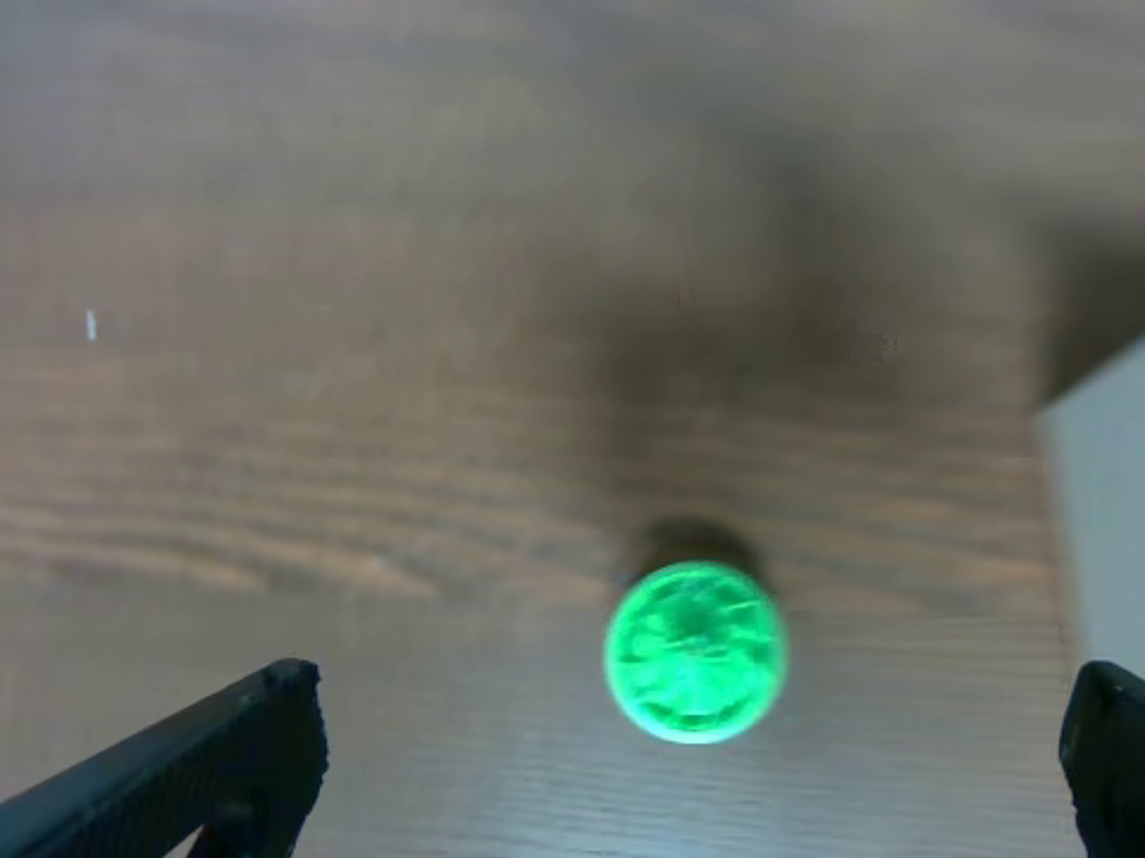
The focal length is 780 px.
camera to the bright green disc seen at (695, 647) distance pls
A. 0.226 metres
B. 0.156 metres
A
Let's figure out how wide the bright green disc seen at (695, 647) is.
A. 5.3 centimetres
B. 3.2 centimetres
A
